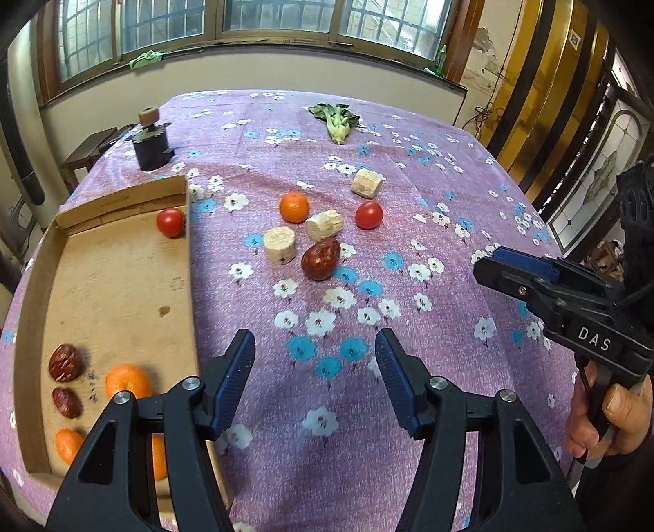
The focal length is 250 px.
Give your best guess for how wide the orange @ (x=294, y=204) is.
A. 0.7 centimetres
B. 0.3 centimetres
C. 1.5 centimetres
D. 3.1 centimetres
D
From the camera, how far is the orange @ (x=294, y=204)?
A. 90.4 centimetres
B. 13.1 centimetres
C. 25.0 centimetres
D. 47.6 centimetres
C
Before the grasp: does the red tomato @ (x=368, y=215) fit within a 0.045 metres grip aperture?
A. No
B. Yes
B
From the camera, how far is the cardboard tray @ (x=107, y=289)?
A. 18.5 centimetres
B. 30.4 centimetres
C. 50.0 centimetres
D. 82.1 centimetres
A
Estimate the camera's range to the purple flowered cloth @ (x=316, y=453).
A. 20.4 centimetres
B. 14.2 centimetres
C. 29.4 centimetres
B
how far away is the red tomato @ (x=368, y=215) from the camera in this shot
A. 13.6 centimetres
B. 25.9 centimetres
B
